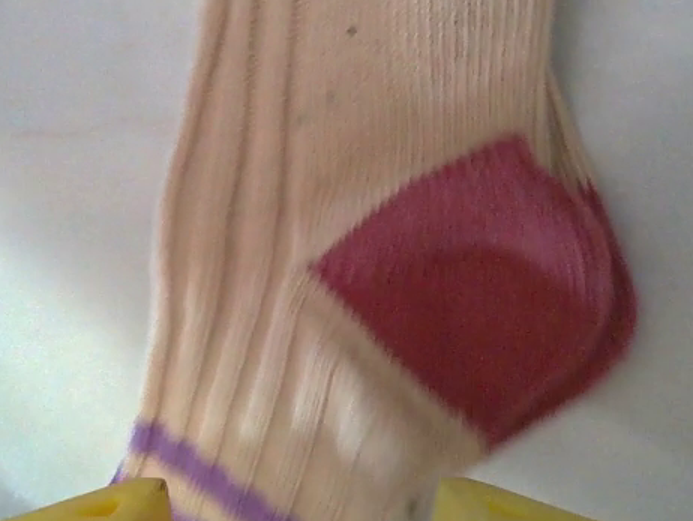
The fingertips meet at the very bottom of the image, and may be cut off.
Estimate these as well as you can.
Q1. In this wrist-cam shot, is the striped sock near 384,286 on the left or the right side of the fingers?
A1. Right.

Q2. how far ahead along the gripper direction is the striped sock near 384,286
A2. 3.8 centimetres.

